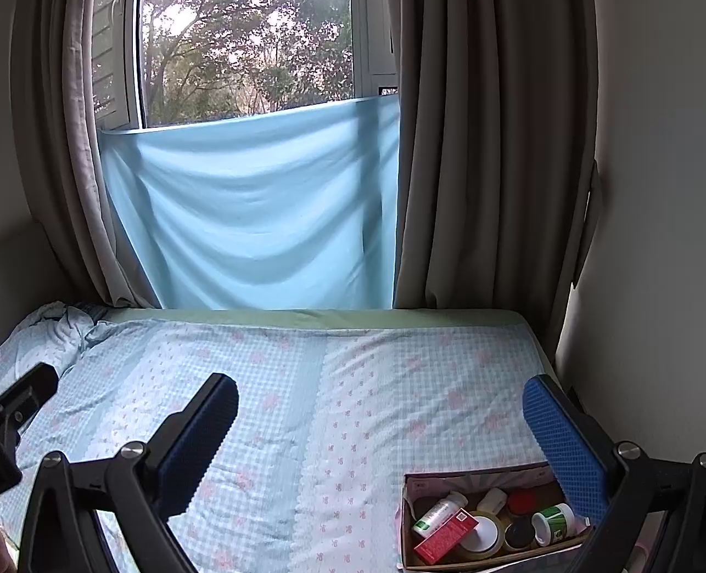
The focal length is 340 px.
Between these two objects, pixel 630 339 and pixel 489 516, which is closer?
pixel 489 516

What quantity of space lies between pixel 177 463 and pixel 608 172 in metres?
0.938

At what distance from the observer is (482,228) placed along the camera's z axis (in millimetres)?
881

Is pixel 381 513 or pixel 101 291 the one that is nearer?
pixel 381 513

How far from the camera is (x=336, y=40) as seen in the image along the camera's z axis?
857mm

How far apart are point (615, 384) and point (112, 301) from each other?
171.8 centimetres

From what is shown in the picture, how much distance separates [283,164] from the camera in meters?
1.048

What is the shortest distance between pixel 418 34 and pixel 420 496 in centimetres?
99.1

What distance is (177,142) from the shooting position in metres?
1.028

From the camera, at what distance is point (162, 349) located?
3.043 ft

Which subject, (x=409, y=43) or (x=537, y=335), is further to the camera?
(x=537, y=335)

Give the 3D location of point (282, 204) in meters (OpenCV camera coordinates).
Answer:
(-0.245, -0.281, 1.120)

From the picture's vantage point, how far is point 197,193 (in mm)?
1118

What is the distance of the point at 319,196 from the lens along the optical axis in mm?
1099

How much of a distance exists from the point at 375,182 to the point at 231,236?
56.1cm

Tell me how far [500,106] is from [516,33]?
199 millimetres

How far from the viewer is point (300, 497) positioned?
547 mm

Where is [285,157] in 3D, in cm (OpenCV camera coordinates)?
(-22.7, -42.0, 103.7)

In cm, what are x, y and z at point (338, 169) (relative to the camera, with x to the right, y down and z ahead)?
(-5.0, -37.6, 104.3)

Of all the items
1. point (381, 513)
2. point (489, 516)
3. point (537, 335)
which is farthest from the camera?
point (537, 335)

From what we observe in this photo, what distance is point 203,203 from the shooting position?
1.136 metres

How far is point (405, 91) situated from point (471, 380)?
72.9 centimetres

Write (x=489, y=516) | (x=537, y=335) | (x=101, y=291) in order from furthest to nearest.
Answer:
(x=101, y=291) → (x=537, y=335) → (x=489, y=516)
